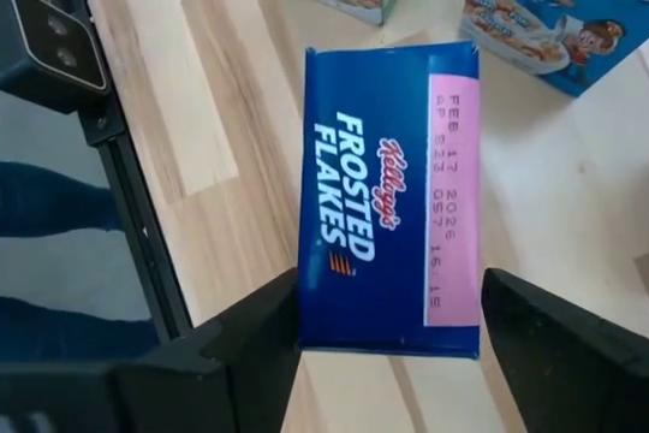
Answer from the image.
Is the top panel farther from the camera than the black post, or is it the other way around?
The black post.
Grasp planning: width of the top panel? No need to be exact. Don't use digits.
Thirty-nine millimetres.
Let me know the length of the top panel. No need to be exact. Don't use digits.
Sixty-six millimetres.
